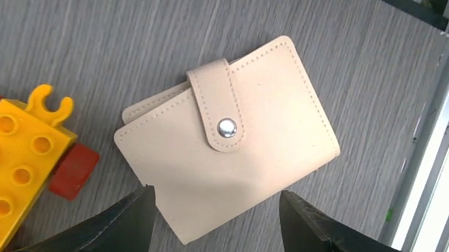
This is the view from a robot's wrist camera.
> Any idea how wide the card holder is, in m? Round it.
0.10m
